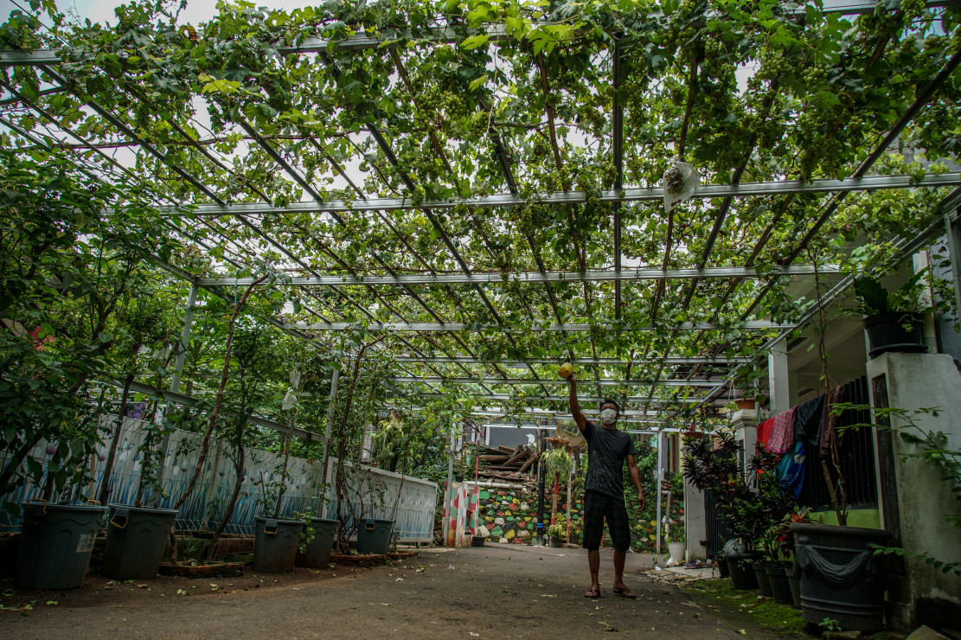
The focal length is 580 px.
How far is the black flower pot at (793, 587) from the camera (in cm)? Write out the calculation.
Endpoints: (789, 566), (800, 607)
Actual span ≈ 36.5 cm
Span in pixels = sqrt((800 - 789)^2 + (607 - 566)^2) = 42 px
Distance = focal length * actual span / span in pixels = 580 * 36.5 / 42 = 504.0 cm
